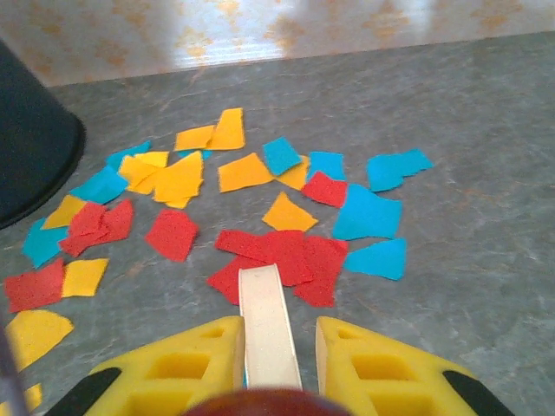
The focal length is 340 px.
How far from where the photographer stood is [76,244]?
39.1 cm

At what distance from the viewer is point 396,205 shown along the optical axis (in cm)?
35.2

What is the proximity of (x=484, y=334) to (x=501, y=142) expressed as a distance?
21.7 cm

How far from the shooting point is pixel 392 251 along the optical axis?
0.326 metres

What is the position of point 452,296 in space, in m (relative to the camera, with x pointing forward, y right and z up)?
(0.296, 0.151, -0.081)

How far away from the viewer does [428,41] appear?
1.589ft

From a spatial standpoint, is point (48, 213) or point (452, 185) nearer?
point (452, 185)

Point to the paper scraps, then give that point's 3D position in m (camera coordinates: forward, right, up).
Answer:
[286, 251], at (0.343, 0.006, -0.047)

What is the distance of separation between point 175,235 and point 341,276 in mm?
186

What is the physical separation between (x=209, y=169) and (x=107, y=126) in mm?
201

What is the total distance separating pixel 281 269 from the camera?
333 millimetres

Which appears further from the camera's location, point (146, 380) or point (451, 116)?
point (451, 116)

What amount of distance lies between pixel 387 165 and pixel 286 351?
0.280m

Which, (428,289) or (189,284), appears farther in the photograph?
(189,284)

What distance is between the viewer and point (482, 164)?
36.3 centimetres

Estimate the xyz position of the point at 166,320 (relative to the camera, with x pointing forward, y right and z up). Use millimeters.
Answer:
(327, -111, -112)

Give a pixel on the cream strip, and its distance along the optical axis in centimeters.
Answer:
(269, 330), 15.6 centimeters

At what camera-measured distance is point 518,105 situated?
15.70 inches

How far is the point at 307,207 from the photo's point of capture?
1.212 ft
